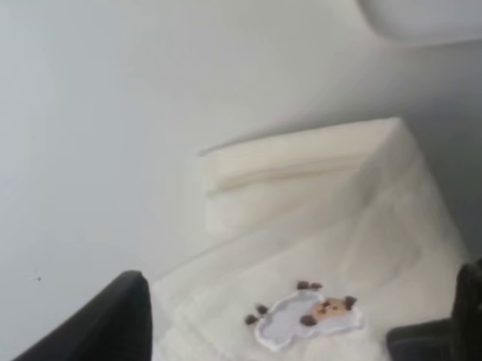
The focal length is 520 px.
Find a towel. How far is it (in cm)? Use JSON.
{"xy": [334, 206], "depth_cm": 29.2}
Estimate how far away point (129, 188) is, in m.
0.269
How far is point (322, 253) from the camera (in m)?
0.298
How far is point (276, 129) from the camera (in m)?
0.274
